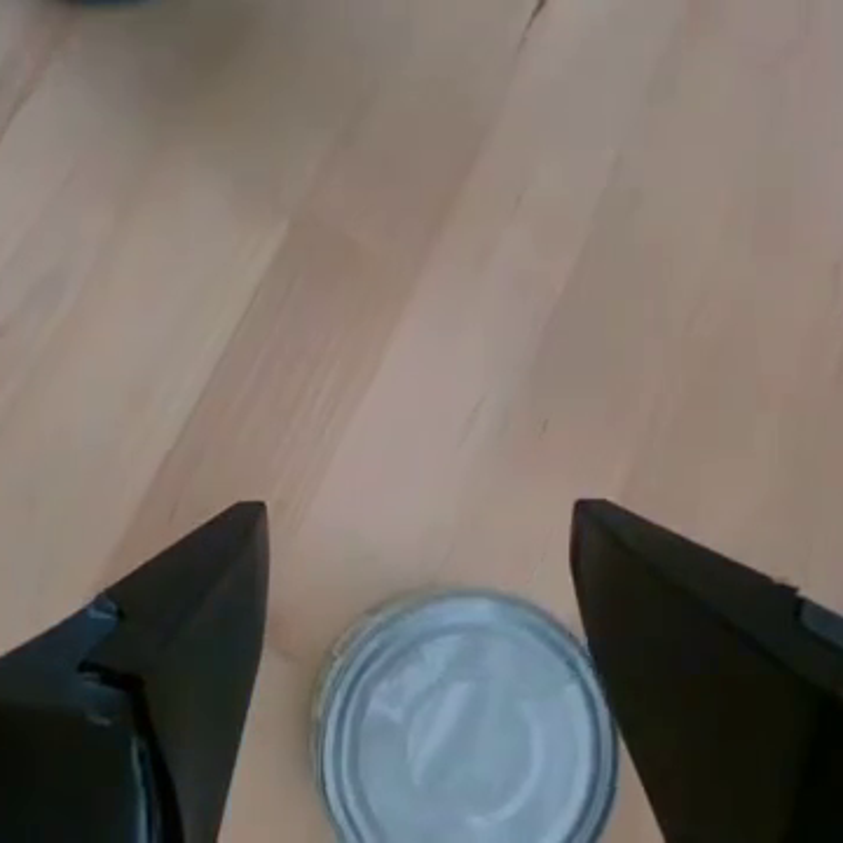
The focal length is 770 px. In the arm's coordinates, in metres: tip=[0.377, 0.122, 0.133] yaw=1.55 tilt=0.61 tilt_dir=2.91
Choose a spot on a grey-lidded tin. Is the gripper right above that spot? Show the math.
Grey-lidded tin: at (467, 750)
Spot straight below the gripper: (308, 580)
Offset right in the picture: about 0.043 m
Offset up in the picture: about -0.047 m
Picture right, in the arm's axes = (cos(yaw), sin(yaw)) = (cos(1.55), sin(1.55)) = (0.021, 1.000)
Picture up, in the arm's axes = (-sin(yaw), cos(yaw)) = (-1.000, 0.021)
Move = offset right * picture right + offset up * picture up = 0.043 * (0.021, 1.000) + (-0.047) * (-1.000, 0.021) = (0.048, 0.042) m
Goal = tip + move = (0.377, 0.122) + (0.048, 0.042) = (0.425, 0.164) m
Length of the move = sqrt(0.048^2 + 0.042^2) = 0.064 m
Lined up (within 0.02 m)? 0.064 >= 0.02, so no
